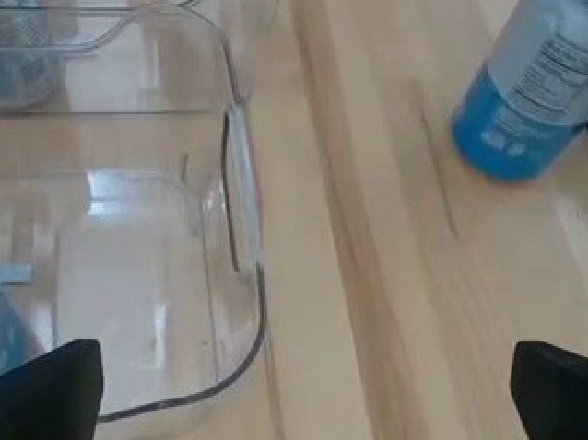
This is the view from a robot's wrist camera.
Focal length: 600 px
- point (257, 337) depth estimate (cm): 29.9
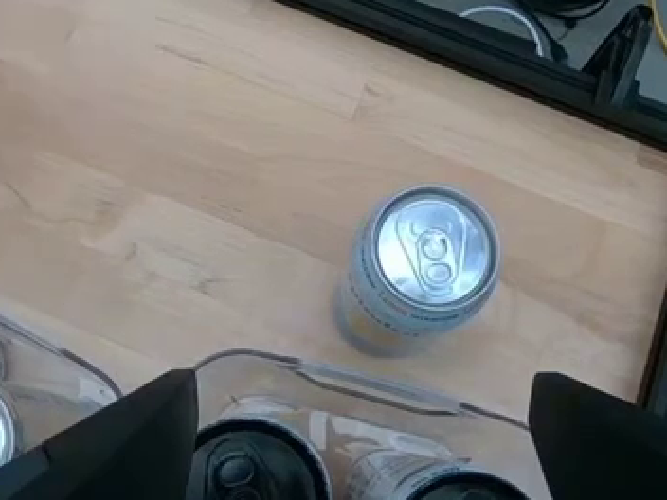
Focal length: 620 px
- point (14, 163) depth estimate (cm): 38.2
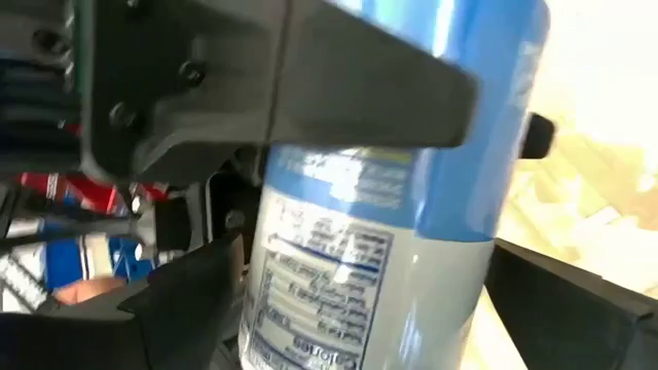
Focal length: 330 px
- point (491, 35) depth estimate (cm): 6.7
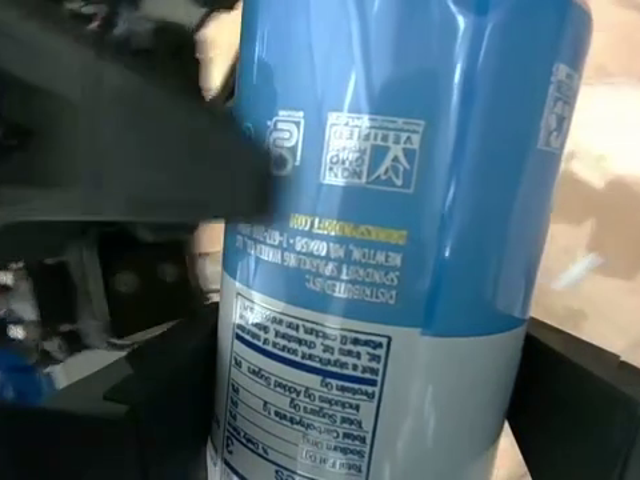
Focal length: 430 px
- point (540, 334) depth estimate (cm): 8.5
